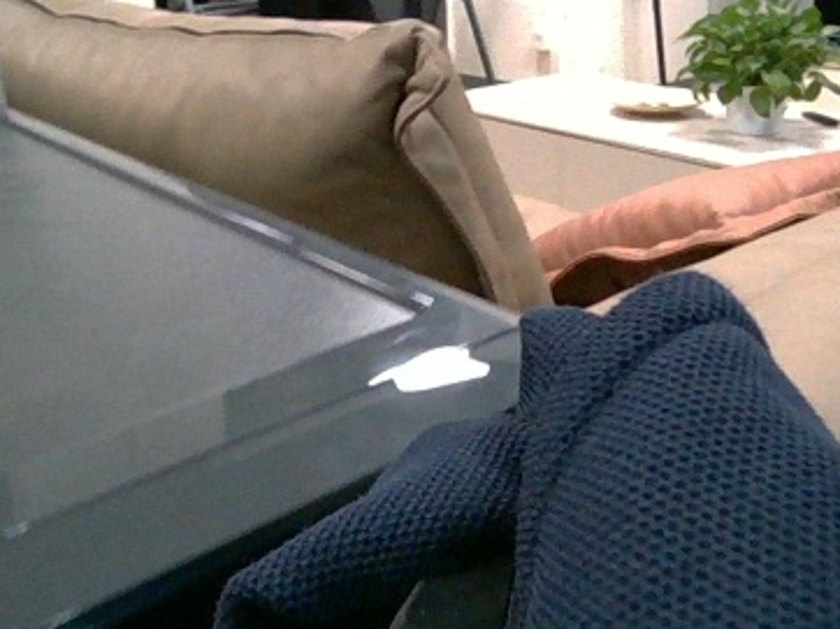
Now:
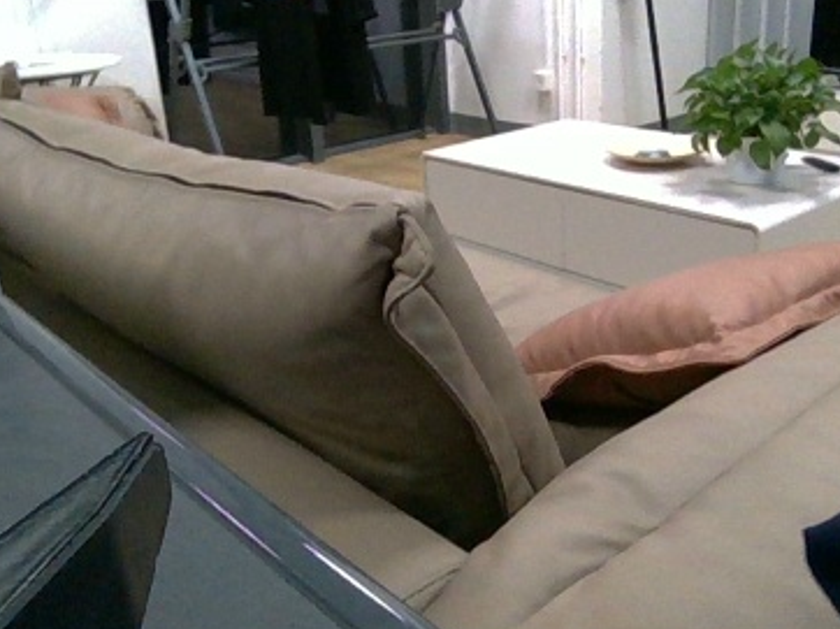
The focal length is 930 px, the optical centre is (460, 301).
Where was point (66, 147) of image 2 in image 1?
[71, 14]
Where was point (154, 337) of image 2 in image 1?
hidden
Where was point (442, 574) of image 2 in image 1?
hidden
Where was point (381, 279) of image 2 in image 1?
[393, 101]
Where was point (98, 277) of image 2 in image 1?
[104, 130]
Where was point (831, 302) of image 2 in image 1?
[832, 200]
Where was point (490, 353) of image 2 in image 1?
[497, 202]
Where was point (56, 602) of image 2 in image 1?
on the gripper
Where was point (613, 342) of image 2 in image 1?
[614, 238]
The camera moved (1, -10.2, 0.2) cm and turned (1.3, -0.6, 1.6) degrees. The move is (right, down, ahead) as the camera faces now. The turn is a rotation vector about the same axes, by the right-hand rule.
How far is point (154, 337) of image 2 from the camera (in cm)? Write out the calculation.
In image 1: hidden, so can't triangulate
Depth ≈ 78.1 cm
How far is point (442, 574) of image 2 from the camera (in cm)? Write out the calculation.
In image 1: hidden, so can't triangulate
Depth ≈ 58.7 cm
